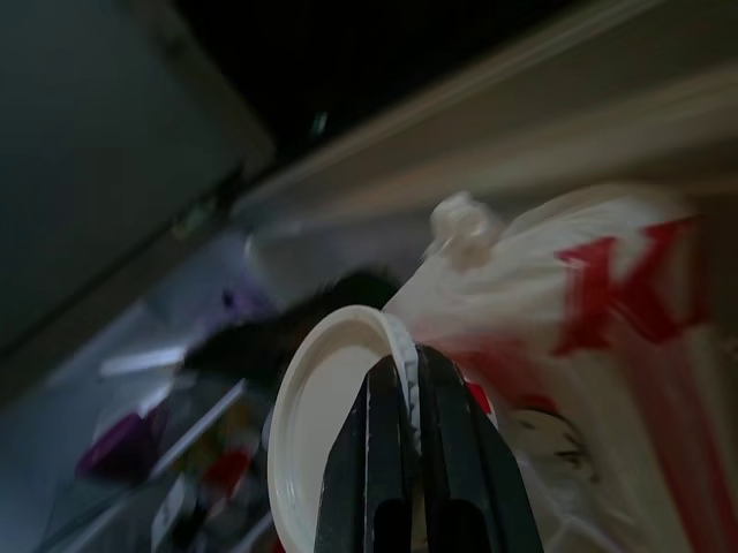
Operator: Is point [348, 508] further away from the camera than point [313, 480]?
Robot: No
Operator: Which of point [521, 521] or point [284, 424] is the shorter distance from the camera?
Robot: Point [521, 521]
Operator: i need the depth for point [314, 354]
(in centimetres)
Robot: ~14.1 cm
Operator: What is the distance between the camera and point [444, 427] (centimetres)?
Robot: ~7.7 cm
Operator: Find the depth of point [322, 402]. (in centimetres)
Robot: ~13.7 cm
